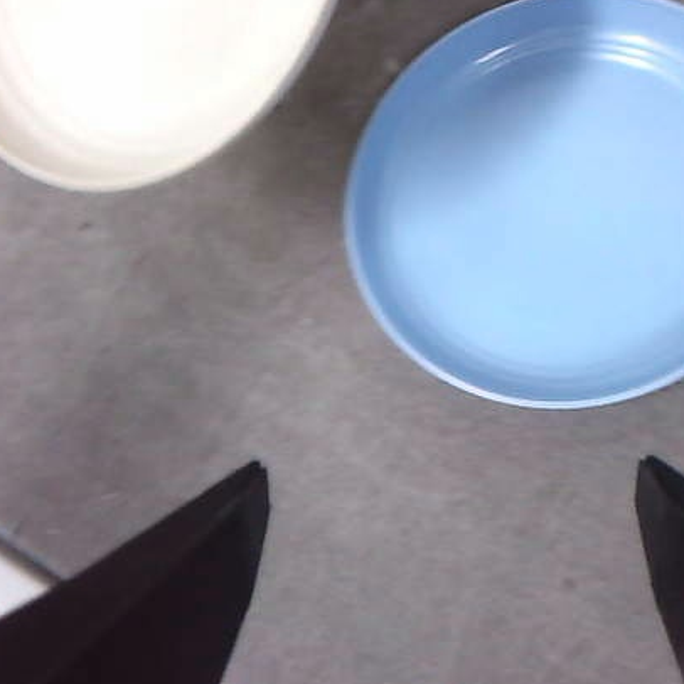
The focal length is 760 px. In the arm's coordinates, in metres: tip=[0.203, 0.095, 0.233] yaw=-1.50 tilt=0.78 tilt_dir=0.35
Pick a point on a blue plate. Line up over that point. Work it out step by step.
Blue plate: pixel (578, 186)
Spot straight below the gripper: (584, 557)
Error right in the picture ≈ 0.009 m
Error up in the picture ≈ 0.165 m
Picture right, in the arm's axes = (cos(yaw), sin(yaw)) = (cos(-1.50), sin(-1.50)) = (0.071, -0.997)
Picture up, in the arm's axes = (-sin(yaw), cos(yaw)) = (0.997, 0.071)
Move = error right · picture right + error up · picture up = 0.009 · (0.071, -0.997) + 0.165 · (0.997, 0.071) = (0.165, 0.003) m
Goal = tip + move = (0.203, 0.095) + (0.165, 0.003) = (0.368, 0.098) m
Length of the move = √(0.165² + 0.003²) = 0.165 m
Already lined up (within 0.02 m)? 0.165 ≥ 0.02, so no
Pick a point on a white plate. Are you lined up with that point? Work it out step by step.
White plate: pixel (106, 36)
Spot straight below the gripper: (584, 557)
Error right in the picture ≈ -0.179 m
Error up in the picture ≈ 0.206 m
Picture right, in the arm's axes = (cos(yaw), sin(yaw)) = (cos(-1.50), sin(-1.50)) = (0.071, -0.997)
Picture up, in the arm's axes = (-sin(yaw), cos(yaw)) = (0.997, 0.071)
Move = error right · picture right + error up · picture up = -0.179 · (0.071, -0.997) + 0.206 · (0.997, 0.071) = (0.193, 0.193) m
Goal = tip + move = (0.203, 0.095) + (0.193, 0.193) = (0.396, 0.288) m
Length of the move = √(0.193² + 0.193²) = 0.273 m
Lined up (within 0.02 m)? 0.273 ≥ 0.02, so no
